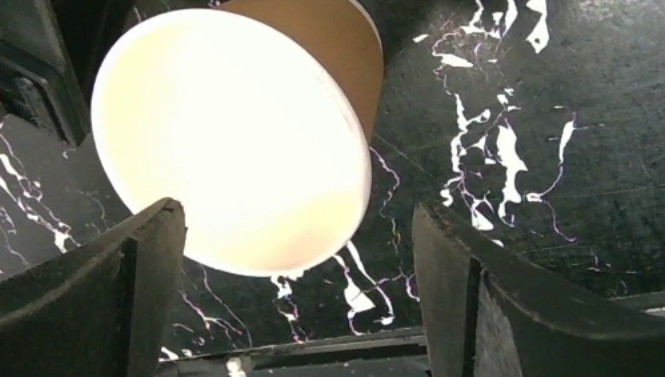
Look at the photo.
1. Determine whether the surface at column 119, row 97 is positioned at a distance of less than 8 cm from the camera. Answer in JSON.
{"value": false}
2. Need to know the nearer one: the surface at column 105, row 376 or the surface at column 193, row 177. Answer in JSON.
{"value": "surface at column 105, row 376"}
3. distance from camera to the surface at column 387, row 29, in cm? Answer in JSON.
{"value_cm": 23.0}
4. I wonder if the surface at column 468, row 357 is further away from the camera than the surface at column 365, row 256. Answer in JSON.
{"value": false}
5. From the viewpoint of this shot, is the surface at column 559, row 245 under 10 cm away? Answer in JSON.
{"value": false}
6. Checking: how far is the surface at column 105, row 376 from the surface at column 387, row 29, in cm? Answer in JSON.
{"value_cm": 17.3}
